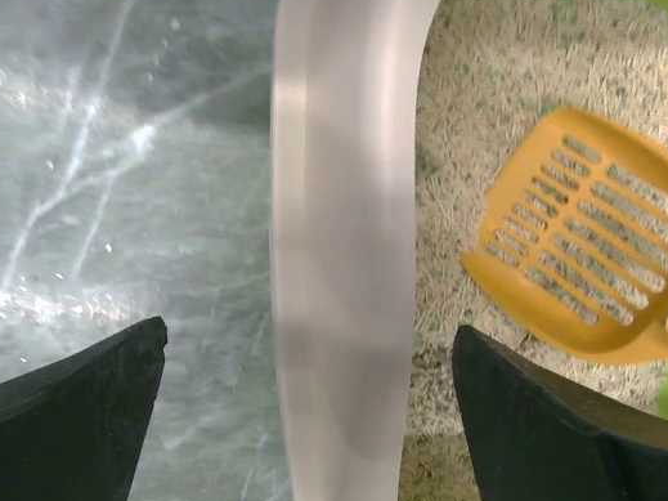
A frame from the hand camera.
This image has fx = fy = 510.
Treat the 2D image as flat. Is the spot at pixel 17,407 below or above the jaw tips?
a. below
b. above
a. below
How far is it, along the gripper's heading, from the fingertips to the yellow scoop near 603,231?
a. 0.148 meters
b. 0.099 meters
b. 0.099 meters
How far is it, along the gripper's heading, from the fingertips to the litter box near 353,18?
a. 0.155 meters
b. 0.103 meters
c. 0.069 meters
c. 0.069 meters
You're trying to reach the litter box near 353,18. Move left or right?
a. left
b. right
b. right
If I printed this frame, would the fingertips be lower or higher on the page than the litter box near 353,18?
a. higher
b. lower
b. lower
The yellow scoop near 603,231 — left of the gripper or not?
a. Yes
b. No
b. No
